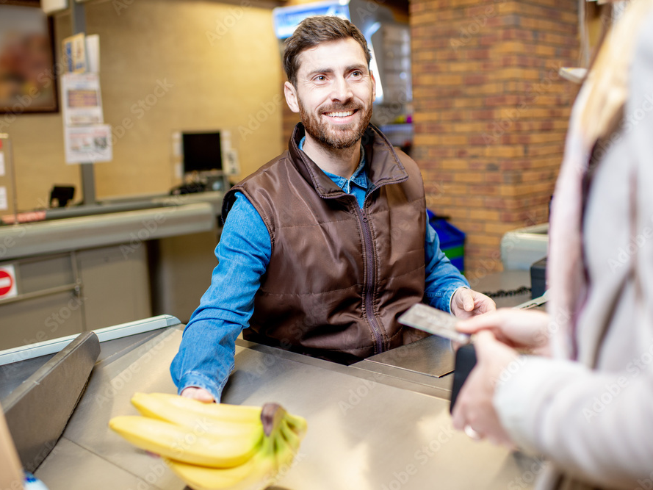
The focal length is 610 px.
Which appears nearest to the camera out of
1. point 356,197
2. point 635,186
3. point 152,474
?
point 635,186

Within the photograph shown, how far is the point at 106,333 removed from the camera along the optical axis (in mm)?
1538

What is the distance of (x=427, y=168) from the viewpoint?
4625 mm

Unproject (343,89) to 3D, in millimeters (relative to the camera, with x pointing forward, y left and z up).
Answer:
(1693, -47, 431)

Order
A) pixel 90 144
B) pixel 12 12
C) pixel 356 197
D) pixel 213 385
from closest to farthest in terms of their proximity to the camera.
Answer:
1. pixel 213 385
2. pixel 356 197
3. pixel 90 144
4. pixel 12 12

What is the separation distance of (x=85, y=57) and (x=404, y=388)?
143 inches

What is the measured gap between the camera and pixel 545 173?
178 inches

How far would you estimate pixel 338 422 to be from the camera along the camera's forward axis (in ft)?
3.47

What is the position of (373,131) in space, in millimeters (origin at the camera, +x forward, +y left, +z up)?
(1858, -143, 345)

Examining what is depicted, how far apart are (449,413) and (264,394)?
1.27 ft

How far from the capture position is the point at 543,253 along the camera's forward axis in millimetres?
2468

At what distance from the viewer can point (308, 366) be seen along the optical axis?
51.9 inches

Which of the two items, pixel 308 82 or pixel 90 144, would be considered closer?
pixel 308 82

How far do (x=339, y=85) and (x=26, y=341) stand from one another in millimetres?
2437

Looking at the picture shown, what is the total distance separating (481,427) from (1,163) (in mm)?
3186

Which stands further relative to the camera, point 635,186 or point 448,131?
point 448,131

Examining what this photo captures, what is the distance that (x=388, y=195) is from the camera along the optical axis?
5.67 feet

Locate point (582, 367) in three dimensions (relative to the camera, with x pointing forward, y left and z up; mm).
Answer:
(543, -227, -109)

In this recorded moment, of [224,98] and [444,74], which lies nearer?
[444,74]

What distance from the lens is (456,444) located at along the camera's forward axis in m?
0.97

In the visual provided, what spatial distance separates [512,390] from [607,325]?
0.10 metres

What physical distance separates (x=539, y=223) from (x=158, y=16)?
457cm

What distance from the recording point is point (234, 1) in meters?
7.21
